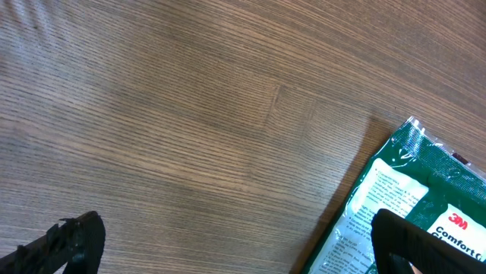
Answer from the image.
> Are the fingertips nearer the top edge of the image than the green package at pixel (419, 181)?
No.
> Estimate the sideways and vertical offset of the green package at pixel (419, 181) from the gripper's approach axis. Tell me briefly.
Move 16.6 centimeters right and 6.6 centimeters down.
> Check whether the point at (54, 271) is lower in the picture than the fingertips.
Yes.
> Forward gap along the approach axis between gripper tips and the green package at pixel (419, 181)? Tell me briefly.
Roughly 11.8 centimeters.
